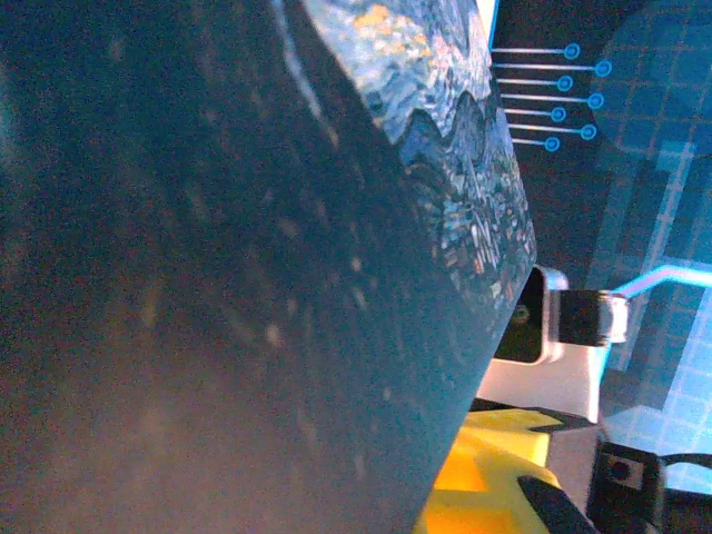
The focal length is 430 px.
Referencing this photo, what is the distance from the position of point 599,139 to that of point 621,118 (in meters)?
0.032

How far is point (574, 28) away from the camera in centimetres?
51.9

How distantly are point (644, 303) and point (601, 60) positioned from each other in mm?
305

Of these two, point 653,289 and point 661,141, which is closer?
point 661,141

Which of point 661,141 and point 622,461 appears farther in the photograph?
point 661,141

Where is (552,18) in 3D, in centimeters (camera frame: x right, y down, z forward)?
(24.2, -30.6, 52.8)

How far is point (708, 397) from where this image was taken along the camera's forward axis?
1.774 feet

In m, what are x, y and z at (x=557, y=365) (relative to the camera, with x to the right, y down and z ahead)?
(0.084, 0.041, 0.178)

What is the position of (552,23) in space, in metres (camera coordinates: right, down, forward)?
(0.243, -0.300, 0.529)

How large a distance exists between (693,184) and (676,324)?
0.173m

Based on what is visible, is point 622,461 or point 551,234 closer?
point 622,461

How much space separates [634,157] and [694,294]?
0.599ft

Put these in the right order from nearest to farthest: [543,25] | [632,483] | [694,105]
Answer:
1. [632,483]
2. [694,105]
3. [543,25]

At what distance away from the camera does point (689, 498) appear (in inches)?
7.43

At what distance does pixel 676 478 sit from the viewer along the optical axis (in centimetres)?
57.5

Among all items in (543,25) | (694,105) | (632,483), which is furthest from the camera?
(543,25)

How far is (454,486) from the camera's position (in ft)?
0.221

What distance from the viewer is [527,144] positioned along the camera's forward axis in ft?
1.874

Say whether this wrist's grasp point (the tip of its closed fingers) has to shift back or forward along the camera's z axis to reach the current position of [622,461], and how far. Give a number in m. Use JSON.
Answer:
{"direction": "forward", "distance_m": 0.060}

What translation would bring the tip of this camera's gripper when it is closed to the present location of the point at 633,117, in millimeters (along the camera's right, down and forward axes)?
(331, -212, 419)

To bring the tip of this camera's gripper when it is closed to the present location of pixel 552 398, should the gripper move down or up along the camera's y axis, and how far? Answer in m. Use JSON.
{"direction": "down", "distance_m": 0.020}

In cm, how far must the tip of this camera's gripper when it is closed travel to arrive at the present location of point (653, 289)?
58.4

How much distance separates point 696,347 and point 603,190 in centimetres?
22.7

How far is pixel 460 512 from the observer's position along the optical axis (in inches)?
2.26

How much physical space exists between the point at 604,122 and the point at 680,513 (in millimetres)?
474

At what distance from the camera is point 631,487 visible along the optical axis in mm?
151

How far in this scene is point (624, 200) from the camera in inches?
21.05
